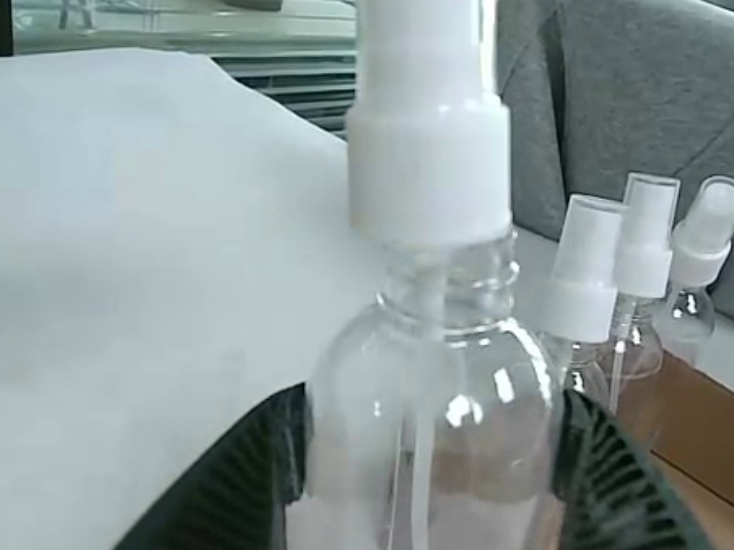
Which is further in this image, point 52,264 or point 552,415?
point 52,264

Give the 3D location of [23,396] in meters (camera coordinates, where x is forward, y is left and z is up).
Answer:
(0.302, 0.134, -0.048)

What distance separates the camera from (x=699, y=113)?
1.339 feet

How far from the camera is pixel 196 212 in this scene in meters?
0.458

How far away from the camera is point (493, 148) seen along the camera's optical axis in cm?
10.4

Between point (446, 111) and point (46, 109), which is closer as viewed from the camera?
point (446, 111)

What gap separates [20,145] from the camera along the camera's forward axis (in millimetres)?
480

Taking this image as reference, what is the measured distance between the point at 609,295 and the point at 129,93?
1.610 ft

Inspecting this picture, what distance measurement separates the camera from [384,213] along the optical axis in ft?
0.346

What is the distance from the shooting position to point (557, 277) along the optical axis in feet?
0.644

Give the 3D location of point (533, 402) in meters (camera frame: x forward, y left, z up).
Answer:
(0.123, -0.028, -0.022)

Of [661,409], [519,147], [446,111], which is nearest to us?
[446,111]

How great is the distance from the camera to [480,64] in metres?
0.102

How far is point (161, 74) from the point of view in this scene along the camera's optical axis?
0.647 metres

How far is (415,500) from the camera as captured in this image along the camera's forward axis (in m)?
0.126

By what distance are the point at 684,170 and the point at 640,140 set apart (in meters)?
0.033

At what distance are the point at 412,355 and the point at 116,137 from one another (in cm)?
45.3

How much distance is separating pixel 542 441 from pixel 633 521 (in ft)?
0.092

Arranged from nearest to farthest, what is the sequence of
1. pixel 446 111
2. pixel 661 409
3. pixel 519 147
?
pixel 446 111
pixel 661 409
pixel 519 147

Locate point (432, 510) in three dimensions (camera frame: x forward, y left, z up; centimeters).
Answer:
(12.7, -1.1, -4.1)

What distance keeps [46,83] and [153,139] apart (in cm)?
10.6

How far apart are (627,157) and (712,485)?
21.6 centimetres

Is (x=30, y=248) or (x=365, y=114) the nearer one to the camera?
(x=365, y=114)
